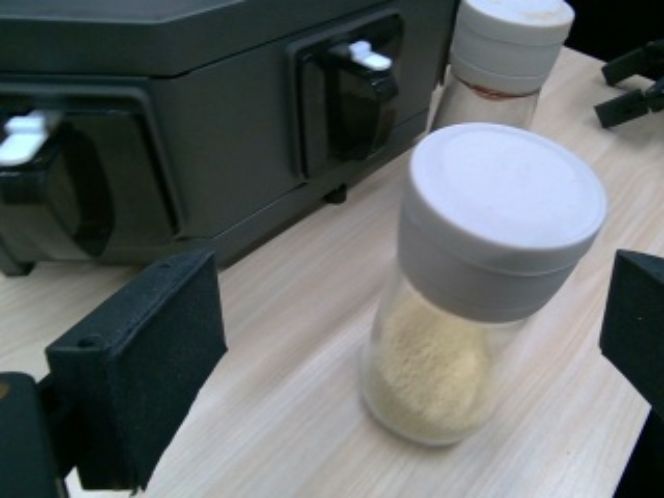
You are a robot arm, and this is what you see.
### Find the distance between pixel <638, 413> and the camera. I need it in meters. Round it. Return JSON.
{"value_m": 0.20}

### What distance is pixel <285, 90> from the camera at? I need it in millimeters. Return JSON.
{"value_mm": 215}

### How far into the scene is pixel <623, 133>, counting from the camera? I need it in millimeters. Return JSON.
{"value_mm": 375}

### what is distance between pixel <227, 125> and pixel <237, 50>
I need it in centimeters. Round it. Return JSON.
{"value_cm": 3}

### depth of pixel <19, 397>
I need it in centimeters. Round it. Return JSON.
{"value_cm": 6}

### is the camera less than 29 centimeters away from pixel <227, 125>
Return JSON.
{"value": true}

